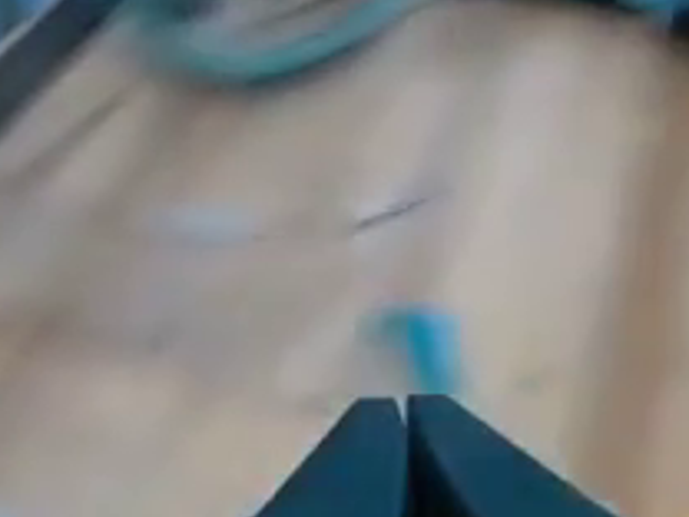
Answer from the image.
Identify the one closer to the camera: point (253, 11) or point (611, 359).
point (611, 359)
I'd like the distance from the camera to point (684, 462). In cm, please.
42.3 cm
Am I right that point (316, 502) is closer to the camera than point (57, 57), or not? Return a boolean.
true
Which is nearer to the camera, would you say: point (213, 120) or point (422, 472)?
point (422, 472)
